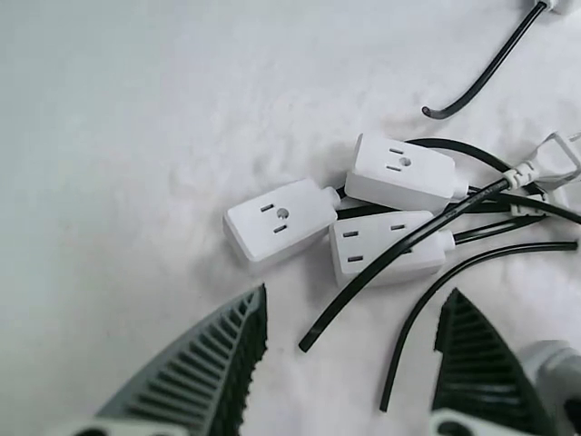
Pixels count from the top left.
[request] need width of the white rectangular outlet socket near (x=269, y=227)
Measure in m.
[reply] about 0.027m
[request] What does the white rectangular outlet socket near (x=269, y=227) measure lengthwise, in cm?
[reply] about 4.5cm
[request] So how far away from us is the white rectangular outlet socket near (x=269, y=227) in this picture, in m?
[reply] about 0.164m
